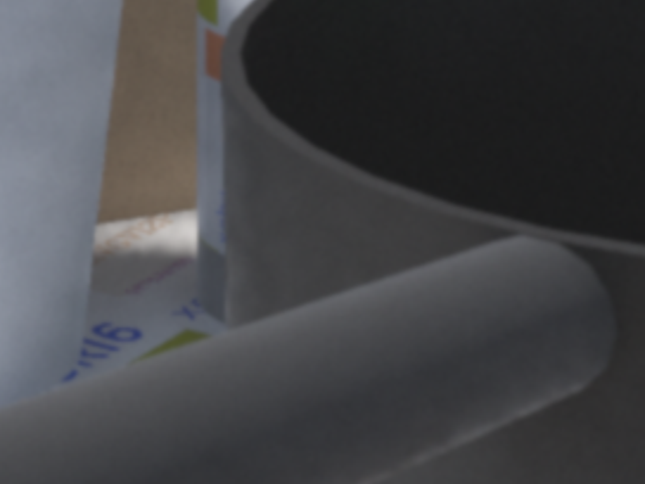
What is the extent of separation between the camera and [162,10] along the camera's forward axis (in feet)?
2.041

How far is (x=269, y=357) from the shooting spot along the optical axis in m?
0.309

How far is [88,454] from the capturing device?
274mm

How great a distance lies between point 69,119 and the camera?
53.0cm
